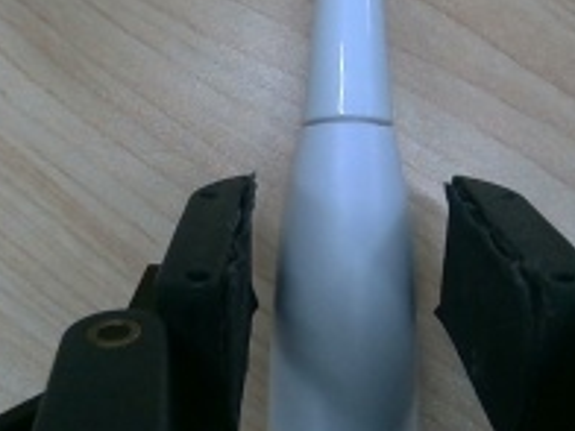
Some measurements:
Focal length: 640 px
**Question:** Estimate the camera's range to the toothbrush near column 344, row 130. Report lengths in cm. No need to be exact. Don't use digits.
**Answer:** ten centimetres

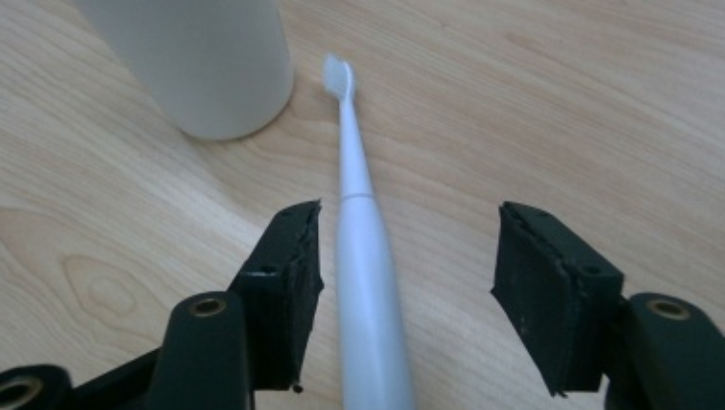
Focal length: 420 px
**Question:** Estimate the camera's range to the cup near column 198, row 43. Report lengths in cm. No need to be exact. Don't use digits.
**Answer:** sixteen centimetres

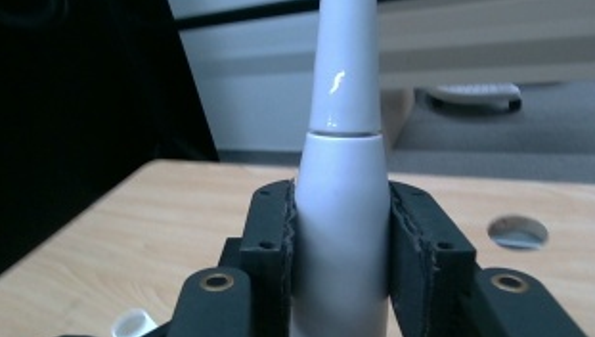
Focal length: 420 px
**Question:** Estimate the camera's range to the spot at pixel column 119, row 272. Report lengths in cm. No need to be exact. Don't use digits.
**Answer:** forty-six centimetres

